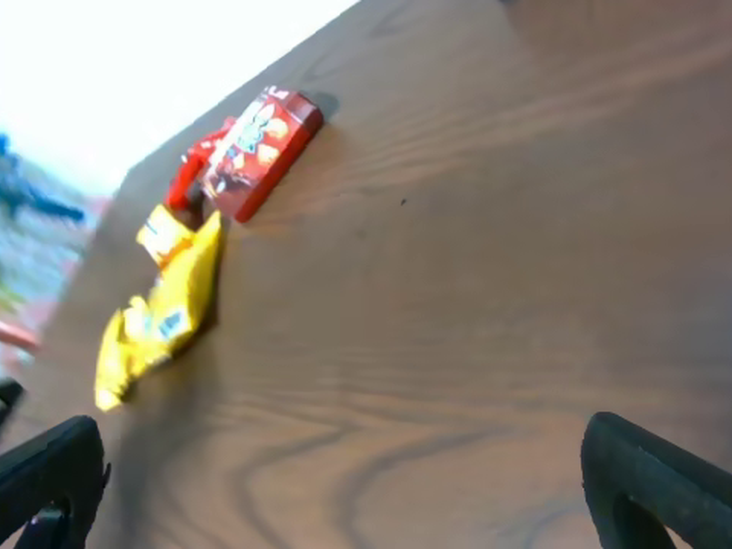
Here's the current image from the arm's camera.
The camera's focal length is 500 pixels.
Q: Depth of the surface at (500, 37) from the viewer?
A: ~0.380 m.
Q: Does the surface at (220, 250) appear deeper in the image than the surface at (589, 148)? True or false?
A: True.
Q: Depth to the surface at (537, 385), please.
A: ~0.230 m.
